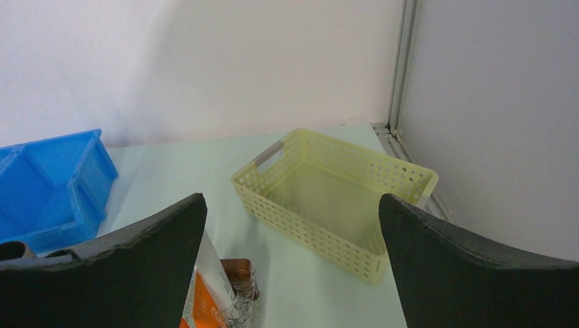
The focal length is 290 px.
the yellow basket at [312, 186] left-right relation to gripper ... right
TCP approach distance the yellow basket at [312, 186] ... 0.26 meters
